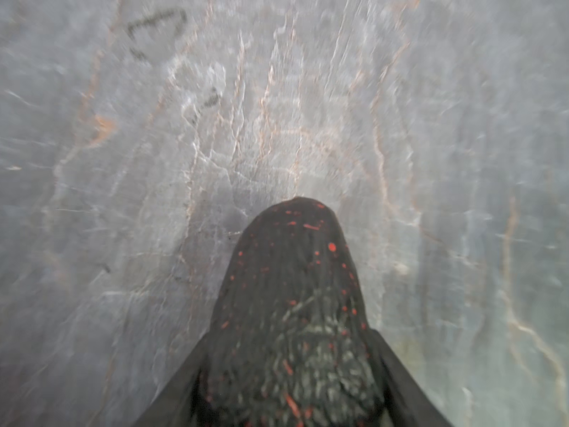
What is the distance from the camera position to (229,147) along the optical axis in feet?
0.482

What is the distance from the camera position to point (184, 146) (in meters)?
0.144

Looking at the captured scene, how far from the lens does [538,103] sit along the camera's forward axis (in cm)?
18.6

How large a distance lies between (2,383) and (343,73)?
0.797 feet

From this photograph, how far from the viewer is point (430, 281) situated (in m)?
0.142

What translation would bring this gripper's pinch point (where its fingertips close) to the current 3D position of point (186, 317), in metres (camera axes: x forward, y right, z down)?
(0.028, -0.049, 0.000)

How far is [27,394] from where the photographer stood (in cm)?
10.8

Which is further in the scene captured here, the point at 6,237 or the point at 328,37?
the point at 328,37

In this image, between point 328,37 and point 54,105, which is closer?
point 54,105

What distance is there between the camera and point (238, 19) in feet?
0.560

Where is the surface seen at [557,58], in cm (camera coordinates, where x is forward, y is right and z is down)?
(20.0, 23.1, -12.2)

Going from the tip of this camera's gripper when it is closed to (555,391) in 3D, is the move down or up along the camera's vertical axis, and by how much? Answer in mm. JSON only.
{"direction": "down", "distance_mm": 44}

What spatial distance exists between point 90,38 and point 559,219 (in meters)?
0.332

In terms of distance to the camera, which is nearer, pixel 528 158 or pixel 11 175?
pixel 11 175

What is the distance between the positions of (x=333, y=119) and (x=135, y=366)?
170 mm

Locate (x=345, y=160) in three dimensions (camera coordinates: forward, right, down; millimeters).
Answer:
(154, 39, -32)

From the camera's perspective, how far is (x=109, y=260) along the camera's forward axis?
0.409 ft

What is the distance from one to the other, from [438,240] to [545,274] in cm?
7.3

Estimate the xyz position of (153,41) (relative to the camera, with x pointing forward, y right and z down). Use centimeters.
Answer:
(15.8, -8.8, -10.8)

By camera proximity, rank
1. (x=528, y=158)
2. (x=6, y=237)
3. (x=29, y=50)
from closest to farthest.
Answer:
(x=6, y=237)
(x=29, y=50)
(x=528, y=158)

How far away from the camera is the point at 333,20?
181 mm

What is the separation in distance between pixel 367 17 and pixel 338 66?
53mm

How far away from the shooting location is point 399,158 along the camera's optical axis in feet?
0.521

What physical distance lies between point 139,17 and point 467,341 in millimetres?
281

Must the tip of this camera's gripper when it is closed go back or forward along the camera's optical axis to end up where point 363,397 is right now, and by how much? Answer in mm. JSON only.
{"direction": "back", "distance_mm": 38}

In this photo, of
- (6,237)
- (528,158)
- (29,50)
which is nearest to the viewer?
(6,237)

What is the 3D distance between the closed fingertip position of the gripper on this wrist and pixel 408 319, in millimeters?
82
